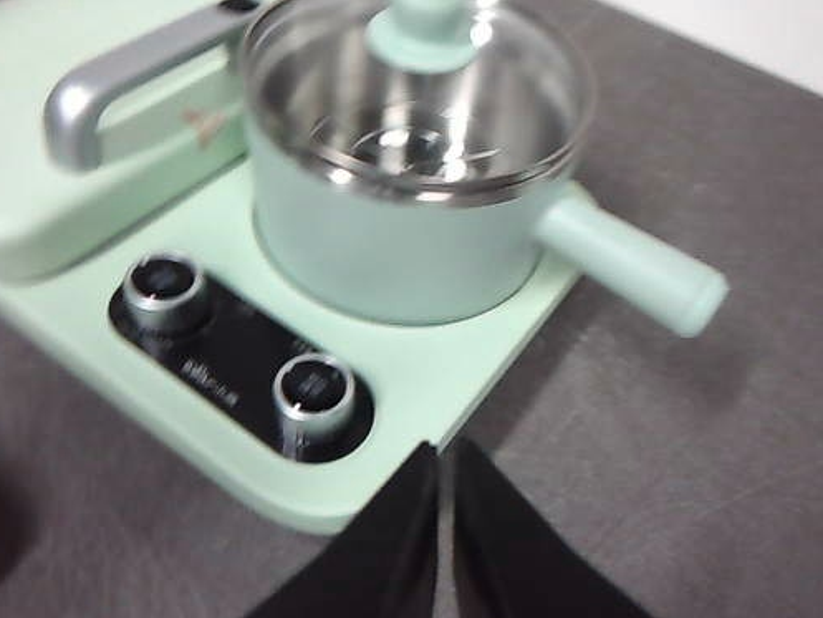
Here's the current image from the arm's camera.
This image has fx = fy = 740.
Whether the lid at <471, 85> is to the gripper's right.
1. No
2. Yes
2
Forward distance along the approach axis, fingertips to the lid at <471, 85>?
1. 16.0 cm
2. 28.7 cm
2
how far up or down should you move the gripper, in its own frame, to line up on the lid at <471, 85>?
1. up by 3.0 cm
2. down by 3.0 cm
1
